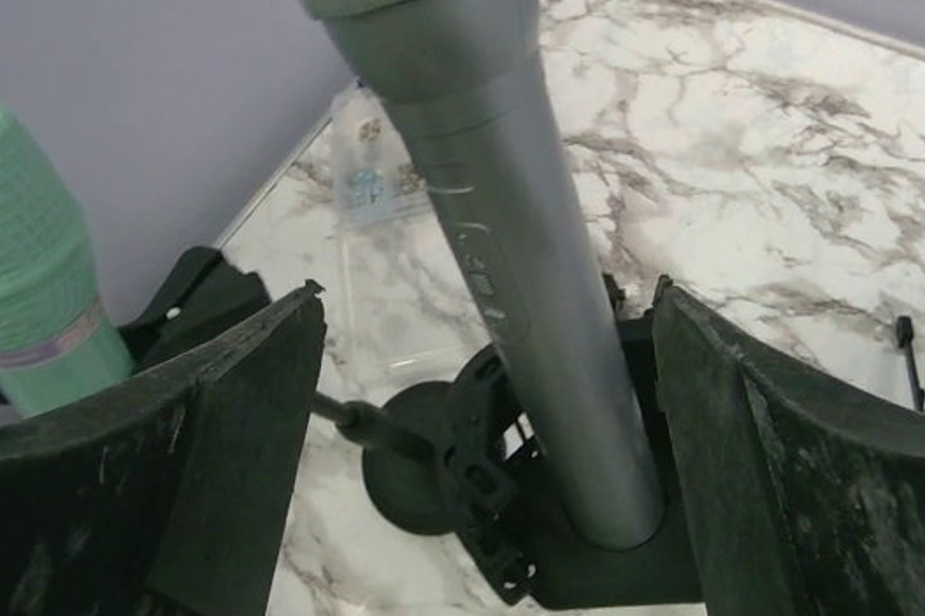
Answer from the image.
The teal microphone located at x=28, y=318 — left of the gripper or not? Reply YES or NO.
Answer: YES.
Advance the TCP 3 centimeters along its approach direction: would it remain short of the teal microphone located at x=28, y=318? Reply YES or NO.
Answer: NO.
